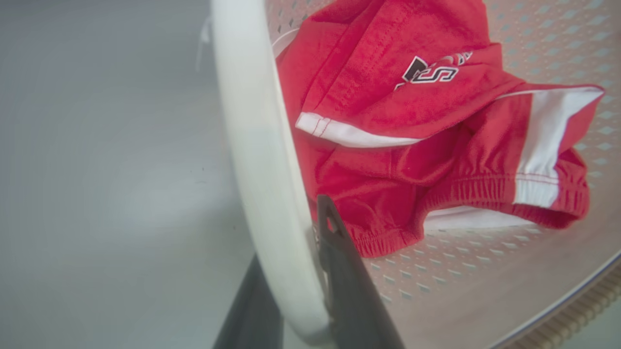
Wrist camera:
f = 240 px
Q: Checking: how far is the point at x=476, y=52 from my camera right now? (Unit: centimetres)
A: Around 15.9 centimetres.
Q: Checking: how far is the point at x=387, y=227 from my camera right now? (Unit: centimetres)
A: Around 18.8 centimetres.
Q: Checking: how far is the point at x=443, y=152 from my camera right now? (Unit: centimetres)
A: Around 16.9 centimetres.
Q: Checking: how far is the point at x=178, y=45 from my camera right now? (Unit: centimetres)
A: Around 19.1 centimetres.
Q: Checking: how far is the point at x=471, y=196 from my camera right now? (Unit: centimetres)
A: Around 14.9 centimetres.
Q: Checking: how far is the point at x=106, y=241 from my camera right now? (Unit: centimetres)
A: Around 19.1 centimetres.
